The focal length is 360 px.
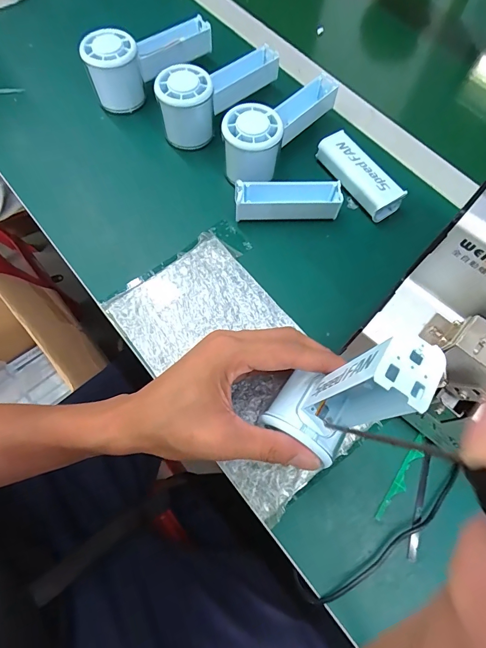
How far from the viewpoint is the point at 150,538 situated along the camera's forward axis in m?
0.419

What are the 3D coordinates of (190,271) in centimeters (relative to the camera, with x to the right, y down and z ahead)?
(-4.9, -4.9, 33.9)

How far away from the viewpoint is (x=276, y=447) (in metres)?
0.231

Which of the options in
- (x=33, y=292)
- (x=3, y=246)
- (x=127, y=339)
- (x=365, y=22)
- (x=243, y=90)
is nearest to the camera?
(x=127, y=339)

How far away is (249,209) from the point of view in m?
0.348

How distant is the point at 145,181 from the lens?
23.26 inches

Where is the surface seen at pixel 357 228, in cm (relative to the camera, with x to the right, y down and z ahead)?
(11.6, -9.7, 36.5)

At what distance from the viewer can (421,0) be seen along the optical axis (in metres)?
1.148

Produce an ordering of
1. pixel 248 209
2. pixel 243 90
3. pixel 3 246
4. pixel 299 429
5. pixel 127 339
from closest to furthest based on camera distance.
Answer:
pixel 299 429 → pixel 127 339 → pixel 248 209 → pixel 243 90 → pixel 3 246

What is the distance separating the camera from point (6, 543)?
0.354m

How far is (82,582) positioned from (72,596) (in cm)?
1.3

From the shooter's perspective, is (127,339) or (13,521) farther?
(13,521)

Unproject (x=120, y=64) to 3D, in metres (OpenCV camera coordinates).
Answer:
(-0.126, -0.266, 0.370)

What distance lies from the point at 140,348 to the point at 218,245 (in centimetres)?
12.4

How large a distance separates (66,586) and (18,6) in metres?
0.713

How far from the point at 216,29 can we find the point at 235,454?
483 mm

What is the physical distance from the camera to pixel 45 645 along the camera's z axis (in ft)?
1.006

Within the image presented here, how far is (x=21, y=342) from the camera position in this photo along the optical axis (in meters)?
0.896

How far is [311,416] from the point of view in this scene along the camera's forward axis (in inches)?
9.33

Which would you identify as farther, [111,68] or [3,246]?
[3,246]

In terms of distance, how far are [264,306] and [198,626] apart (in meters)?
0.338

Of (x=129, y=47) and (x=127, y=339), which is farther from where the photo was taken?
(x=129, y=47)

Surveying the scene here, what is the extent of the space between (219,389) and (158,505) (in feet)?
1.085
